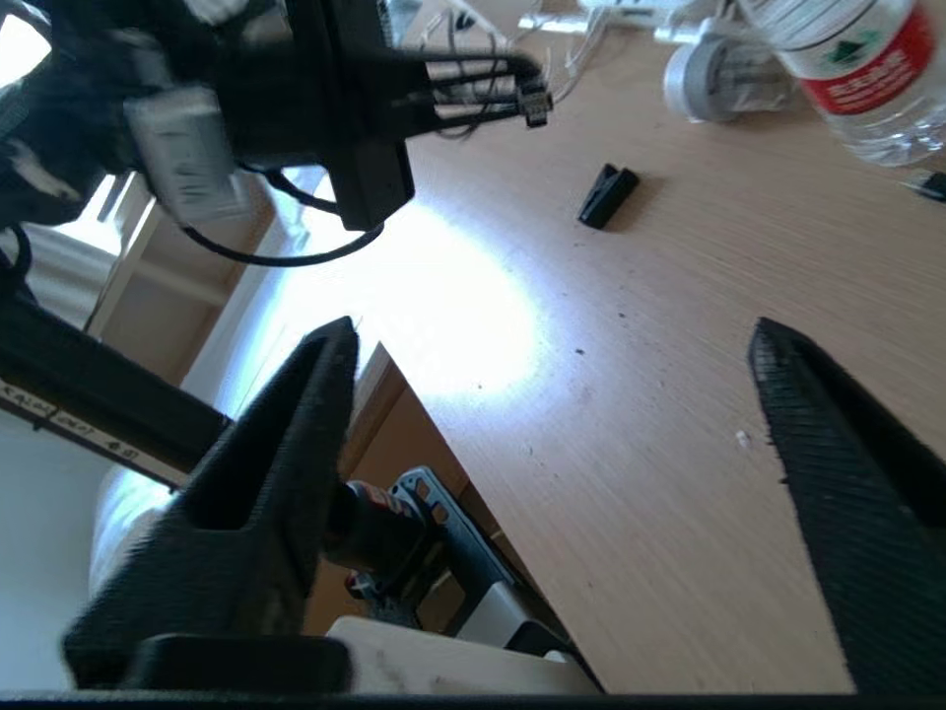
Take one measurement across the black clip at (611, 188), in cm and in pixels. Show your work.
Physical size ≈ 5.6 cm
Opposite edges: (587, 225), (625, 168)
Size in the image = √((625 - 587)² + (225 - 168)²) = 69 px
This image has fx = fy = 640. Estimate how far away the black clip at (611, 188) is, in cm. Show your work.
Depth = focal length × physical size / size in the image = 640 × 5.6 / 69 = 51.9 cm
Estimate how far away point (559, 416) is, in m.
0.508
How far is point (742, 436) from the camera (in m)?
0.382
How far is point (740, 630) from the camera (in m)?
0.344
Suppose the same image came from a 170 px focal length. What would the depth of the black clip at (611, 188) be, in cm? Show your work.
Depth = focal length × physical size / size in the image = 170 × 5.6 / 69 = 13.8 cm
